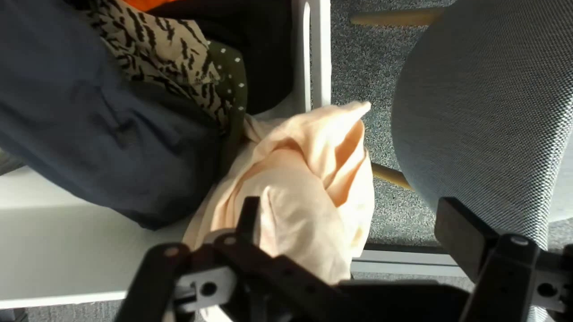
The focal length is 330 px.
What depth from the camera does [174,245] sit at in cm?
10.8

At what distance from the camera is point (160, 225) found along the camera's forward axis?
30.9 centimetres

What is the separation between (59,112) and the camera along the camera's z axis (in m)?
0.188

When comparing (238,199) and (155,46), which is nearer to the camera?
(238,199)

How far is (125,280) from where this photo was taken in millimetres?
263

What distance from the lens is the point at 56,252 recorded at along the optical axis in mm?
296

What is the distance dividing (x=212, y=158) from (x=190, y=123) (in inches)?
1.64

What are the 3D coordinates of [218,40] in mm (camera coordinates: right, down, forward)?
(-56, -99, 266)

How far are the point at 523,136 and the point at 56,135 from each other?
342mm

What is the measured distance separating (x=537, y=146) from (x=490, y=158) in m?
0.053

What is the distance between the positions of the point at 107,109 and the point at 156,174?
0.197 feet

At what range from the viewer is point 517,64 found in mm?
290

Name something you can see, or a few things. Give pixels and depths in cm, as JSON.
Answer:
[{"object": "shirt", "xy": [300, 196], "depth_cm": 18.6}]

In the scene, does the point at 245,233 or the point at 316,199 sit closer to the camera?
the point at 245,233

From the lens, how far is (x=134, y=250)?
291 mm

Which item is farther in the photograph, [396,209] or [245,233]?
[396,209]

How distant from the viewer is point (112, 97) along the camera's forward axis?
7.91 inches

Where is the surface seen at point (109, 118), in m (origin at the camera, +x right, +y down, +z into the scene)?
(-0.112, -0.028, 0.207)
